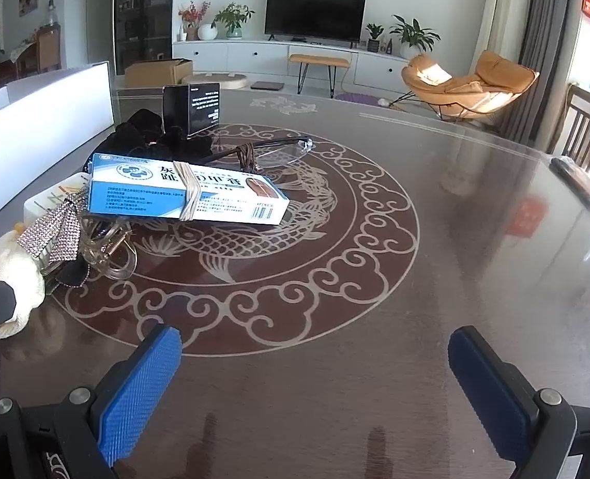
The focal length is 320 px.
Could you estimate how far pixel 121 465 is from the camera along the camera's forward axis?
103 millimetres

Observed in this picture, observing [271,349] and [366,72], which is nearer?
[271,349]

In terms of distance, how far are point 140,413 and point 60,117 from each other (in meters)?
0.380

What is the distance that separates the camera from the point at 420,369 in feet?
0.510

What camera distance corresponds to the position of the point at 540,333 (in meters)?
0.171

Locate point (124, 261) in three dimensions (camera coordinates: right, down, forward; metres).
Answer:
(-0.121, 0.016, 0.202)

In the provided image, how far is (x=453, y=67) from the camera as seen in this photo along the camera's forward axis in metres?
2.319

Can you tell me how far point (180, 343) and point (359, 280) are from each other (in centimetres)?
12.8

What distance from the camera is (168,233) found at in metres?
0.229

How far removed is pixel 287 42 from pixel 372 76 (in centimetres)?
81.2

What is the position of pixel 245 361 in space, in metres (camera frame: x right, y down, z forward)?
(-0.026, 0.064, 0.156)

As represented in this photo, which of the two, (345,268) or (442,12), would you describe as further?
(442,12)

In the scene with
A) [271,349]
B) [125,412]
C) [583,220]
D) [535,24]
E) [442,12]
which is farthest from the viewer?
[442,12]

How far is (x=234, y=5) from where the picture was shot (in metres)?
2.401

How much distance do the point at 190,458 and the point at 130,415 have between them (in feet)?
0.215

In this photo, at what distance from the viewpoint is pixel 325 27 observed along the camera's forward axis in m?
2.390

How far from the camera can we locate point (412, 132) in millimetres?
446

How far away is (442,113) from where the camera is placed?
5.400ft

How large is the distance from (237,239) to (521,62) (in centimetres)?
282.9

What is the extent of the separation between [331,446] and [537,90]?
2660mm

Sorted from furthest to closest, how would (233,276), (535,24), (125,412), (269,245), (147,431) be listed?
(535,24)
(269,245)
(233,276)
(147,431)
(125,412)

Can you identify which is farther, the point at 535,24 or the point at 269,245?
the point at 535,24

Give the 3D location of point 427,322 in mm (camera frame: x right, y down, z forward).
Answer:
(82, 52, 181)
